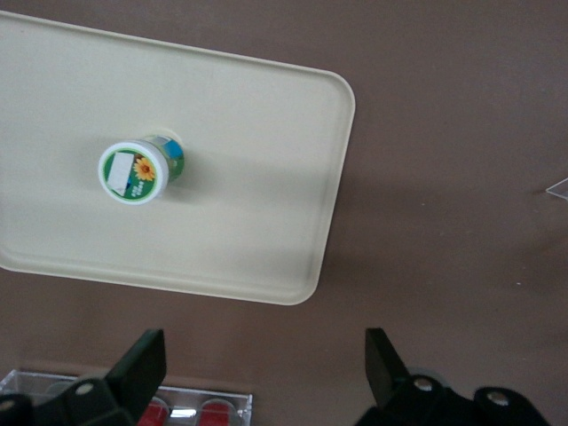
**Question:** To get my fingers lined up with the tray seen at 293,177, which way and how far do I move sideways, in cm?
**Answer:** Right: 1.4 cm.

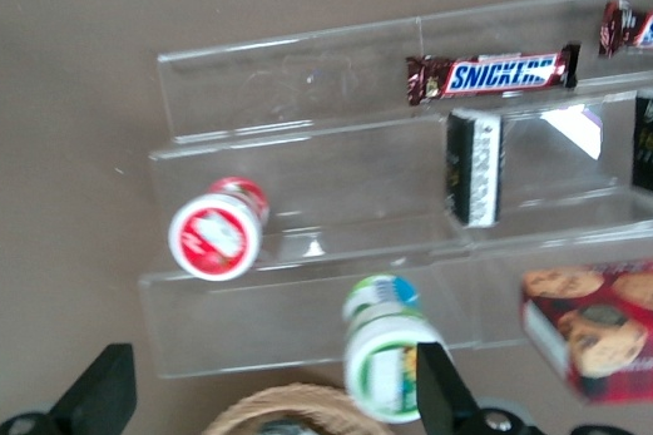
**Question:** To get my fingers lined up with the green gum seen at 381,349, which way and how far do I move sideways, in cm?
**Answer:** Right: 4.8 cm.

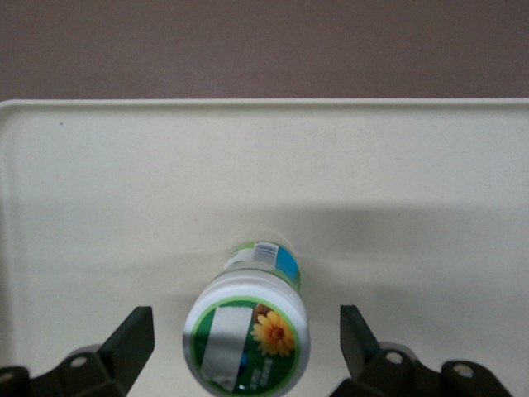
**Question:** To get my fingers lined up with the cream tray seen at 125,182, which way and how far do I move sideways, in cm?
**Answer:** Left: 8.7 cm.

